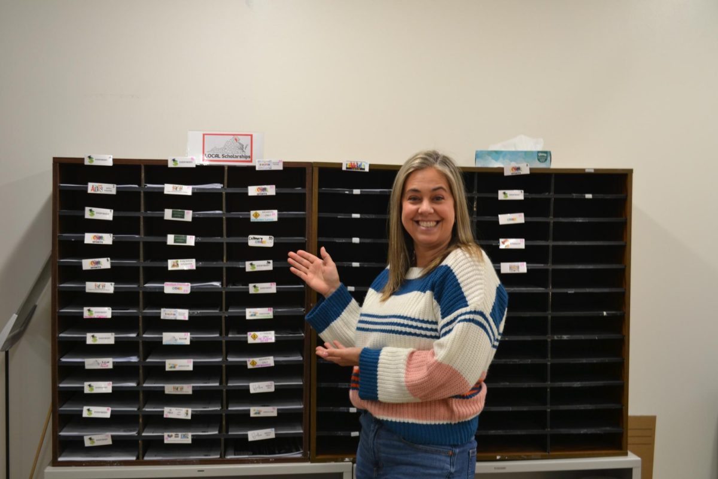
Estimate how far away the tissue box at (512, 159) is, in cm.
201.0
